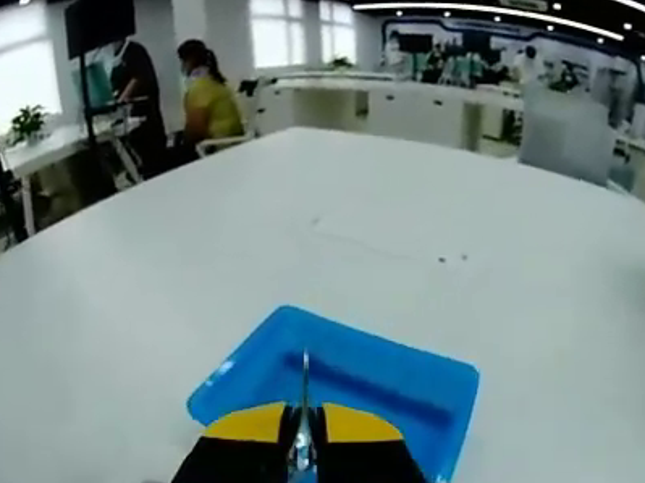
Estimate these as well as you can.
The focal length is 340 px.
Range to the container near 401,383? Answer in meters. Round it. Digits only.

0.25

Depth of the spot at 398,420 from the viewer? Answer in meters. Round it. Digits only.

0.23

The spot at 39,63 — depth? Answer in meters. Round it. Digits only.

2.57

What distance is there between the spot at 398,420 and the spot at 80,272? Answer in meters. Round it. Digits only.

0.46

Does the spot at 181,317 appear deeper in the image than the spot at 20,165?

no

Between the spot at 472,105 and the spot at 341,286, what's closest to the camera?

spot at 341,286

